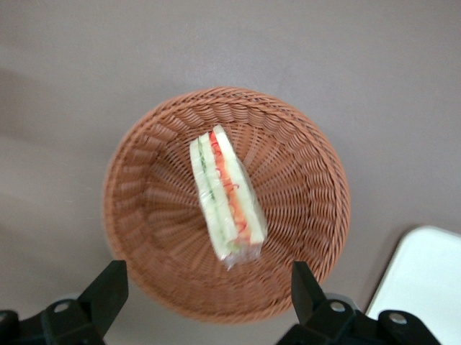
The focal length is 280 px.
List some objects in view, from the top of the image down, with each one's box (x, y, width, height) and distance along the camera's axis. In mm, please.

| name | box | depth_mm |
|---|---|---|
| brown wicker basket | [104, 88, 245, 235] | 378 |
| wrapped sandwich | [189, 125, 78, 143] | 259 |
| white tray | [367, 226, 94, 119] | 394 |

